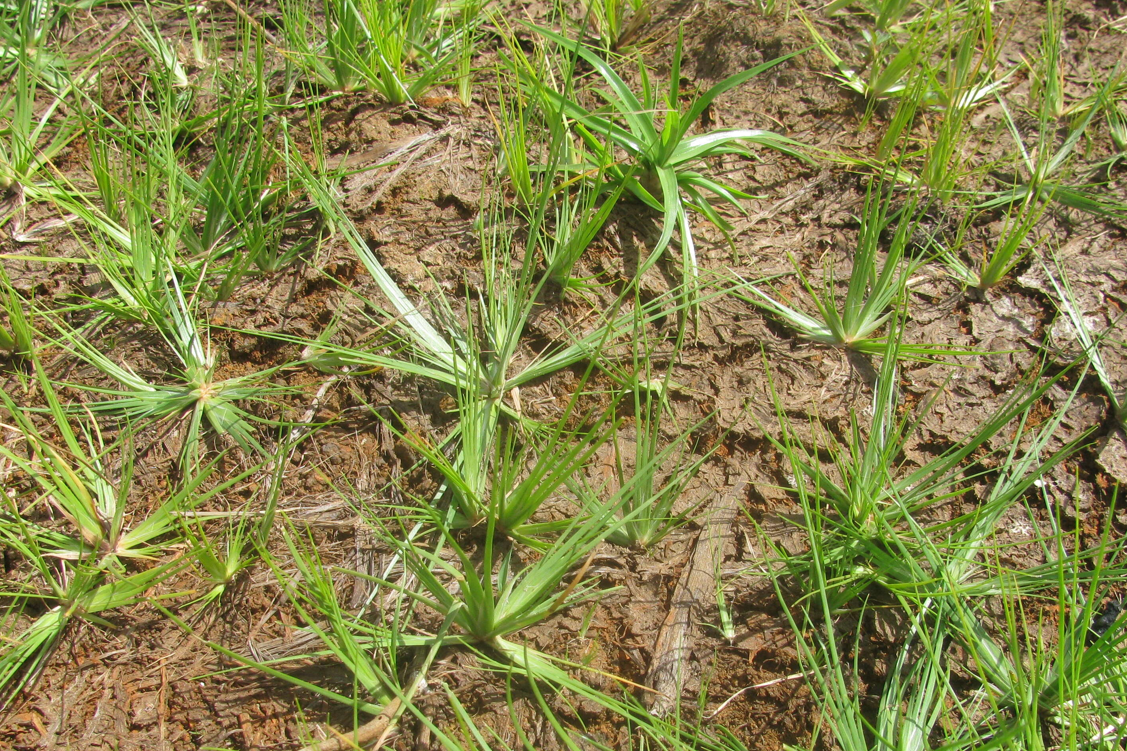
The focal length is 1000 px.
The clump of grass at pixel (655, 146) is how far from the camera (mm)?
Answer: Roughly 696mm from the viewpoint.
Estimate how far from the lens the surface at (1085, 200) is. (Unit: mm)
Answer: Estimated at 730mm.
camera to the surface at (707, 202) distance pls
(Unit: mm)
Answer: Close to 735mm.
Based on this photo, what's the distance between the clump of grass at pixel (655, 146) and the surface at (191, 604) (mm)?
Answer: roughly 437mm
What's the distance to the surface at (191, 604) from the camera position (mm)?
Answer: 597mm from the camera.
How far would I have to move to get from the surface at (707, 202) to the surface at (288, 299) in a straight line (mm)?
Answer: Close to 313mm.
